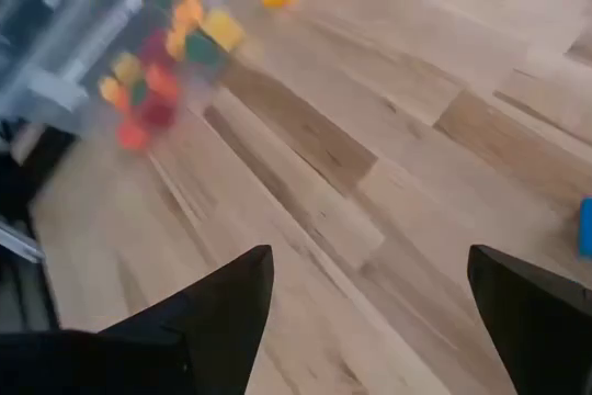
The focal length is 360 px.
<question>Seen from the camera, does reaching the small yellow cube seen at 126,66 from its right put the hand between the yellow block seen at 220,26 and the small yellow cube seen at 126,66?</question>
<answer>yes</answer>
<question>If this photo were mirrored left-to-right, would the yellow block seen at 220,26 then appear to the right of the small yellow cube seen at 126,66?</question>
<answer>no</answer>
